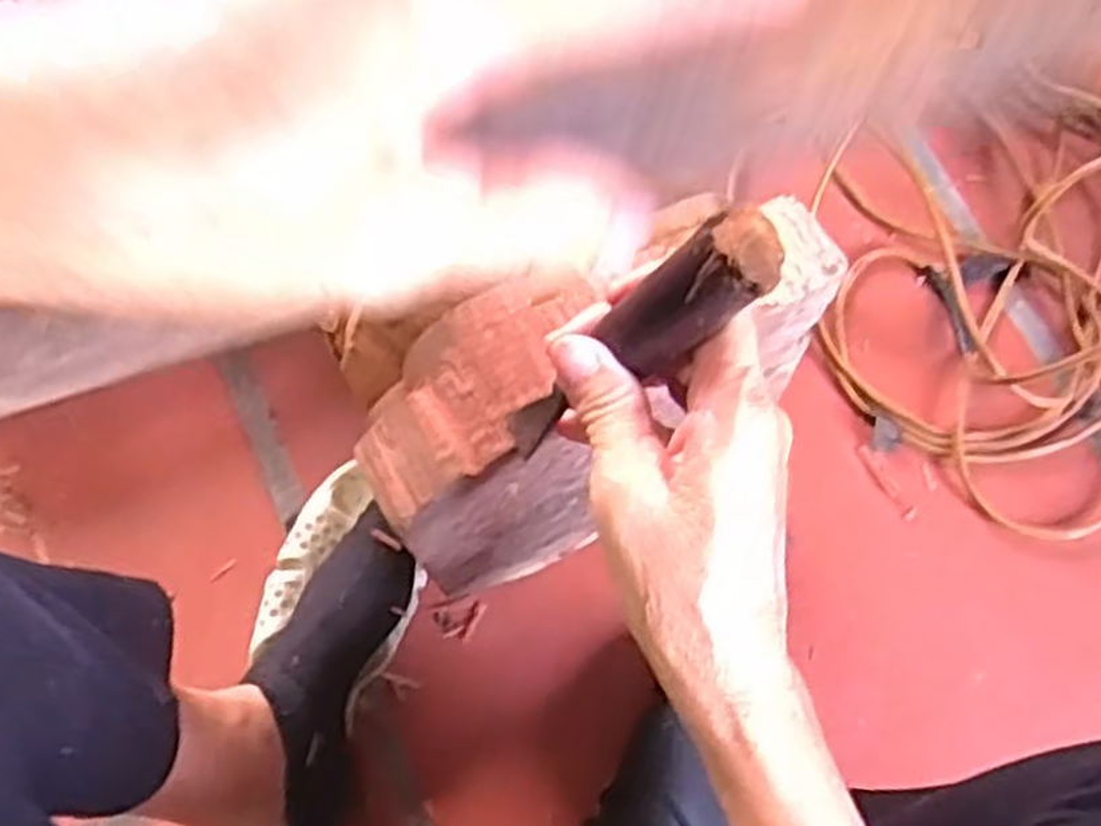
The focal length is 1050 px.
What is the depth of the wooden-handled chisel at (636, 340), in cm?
34.7
